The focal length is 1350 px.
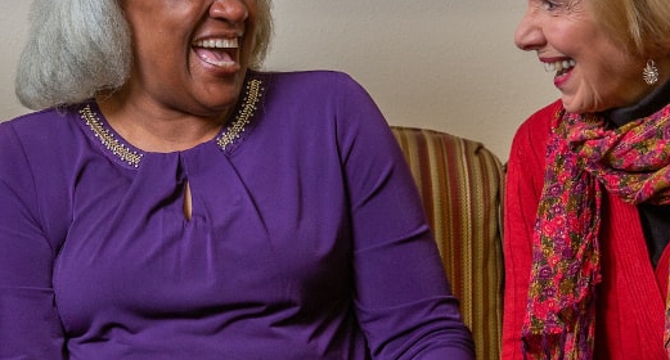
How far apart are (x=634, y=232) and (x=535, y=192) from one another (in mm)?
149

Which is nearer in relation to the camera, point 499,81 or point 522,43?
point 522,43

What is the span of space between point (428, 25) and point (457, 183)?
33cm

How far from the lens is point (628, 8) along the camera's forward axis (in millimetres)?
1575

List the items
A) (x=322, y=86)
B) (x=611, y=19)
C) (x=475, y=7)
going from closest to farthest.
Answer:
1. (x=611, y=19)
2. (x=322, y=86)
3. (x=475, y=7)

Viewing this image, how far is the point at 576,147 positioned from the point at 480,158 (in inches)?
18.7

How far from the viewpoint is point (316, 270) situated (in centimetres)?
174

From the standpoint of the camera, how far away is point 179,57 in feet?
5.97

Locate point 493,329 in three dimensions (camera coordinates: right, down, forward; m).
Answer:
(0.24, 0.23, 2.06)

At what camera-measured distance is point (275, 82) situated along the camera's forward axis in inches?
74.9

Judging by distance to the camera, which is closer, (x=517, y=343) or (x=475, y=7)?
(x=517, y=343)

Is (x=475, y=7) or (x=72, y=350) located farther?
(x=475, y=7)

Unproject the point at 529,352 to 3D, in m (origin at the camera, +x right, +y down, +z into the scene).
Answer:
(0.24, 0.21, 1.68)

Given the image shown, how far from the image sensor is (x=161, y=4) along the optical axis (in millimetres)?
1827

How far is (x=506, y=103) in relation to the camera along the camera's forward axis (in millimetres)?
2329

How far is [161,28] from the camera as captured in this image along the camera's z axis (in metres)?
1.82

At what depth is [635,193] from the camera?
162cm

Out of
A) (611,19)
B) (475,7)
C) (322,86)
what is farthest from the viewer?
(475,7)

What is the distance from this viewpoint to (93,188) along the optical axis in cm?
178

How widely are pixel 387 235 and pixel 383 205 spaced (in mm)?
42

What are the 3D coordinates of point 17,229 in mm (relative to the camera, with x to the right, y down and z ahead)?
(-424, 66, 1770)

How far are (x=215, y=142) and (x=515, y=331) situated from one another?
1.53ft

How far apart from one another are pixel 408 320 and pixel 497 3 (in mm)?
747
